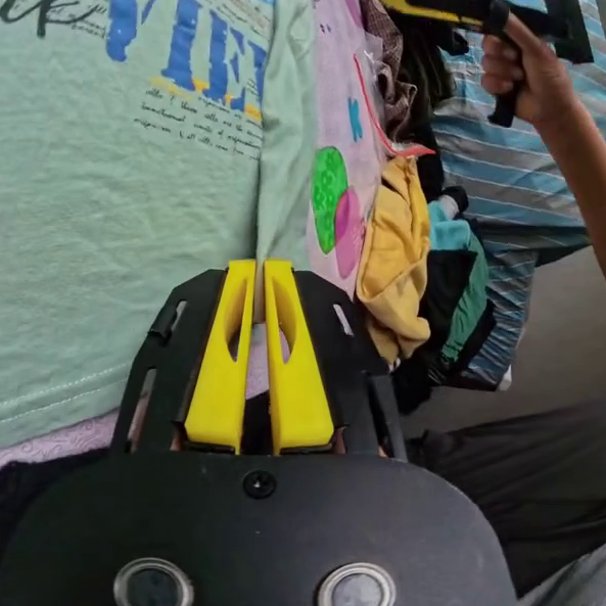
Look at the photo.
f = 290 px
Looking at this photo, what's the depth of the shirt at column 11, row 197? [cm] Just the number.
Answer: 6.9
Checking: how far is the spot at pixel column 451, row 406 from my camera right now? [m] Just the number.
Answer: 1.969
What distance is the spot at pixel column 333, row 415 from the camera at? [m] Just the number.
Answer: 0.071
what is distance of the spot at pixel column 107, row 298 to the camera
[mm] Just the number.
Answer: 119
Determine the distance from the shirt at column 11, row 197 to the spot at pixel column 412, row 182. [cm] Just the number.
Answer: 80.9
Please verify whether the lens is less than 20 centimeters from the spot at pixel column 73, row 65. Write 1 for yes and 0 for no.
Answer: 1
